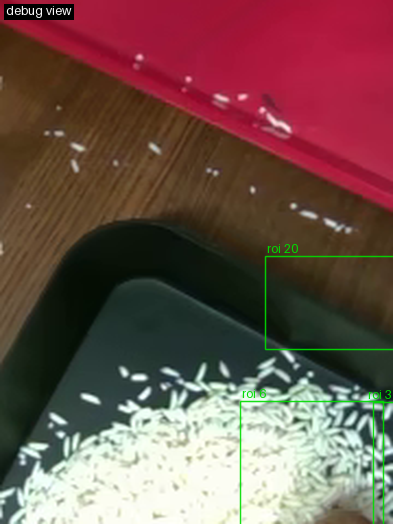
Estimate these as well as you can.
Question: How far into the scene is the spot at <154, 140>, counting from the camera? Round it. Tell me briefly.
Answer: It's about 26 centimeters away.

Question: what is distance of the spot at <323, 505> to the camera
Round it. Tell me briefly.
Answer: Approximately 23 centimeters.

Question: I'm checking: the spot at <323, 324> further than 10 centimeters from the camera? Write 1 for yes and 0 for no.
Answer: 1

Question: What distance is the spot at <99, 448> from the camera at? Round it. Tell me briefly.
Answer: Depth: 24 centimeters.

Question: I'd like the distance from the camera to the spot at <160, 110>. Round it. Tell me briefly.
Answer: I'd say 27 centimeters.

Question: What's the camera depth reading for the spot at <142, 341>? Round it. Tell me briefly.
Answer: 25 centimeters from the camera.

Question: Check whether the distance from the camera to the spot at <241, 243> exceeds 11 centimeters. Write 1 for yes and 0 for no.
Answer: 1

